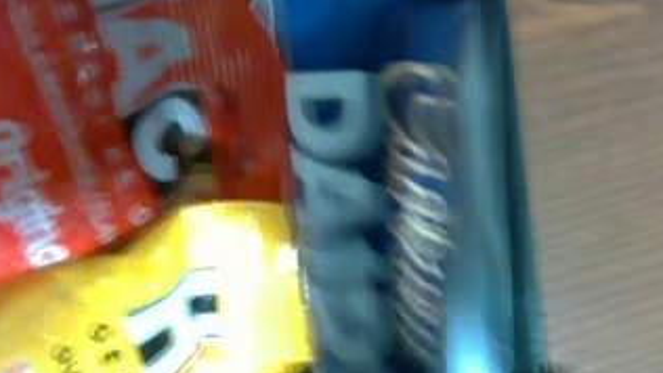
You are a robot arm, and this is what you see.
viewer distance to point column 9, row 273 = 126mm
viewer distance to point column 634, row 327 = 218mm
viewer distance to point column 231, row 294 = 140mm
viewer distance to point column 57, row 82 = 119mm
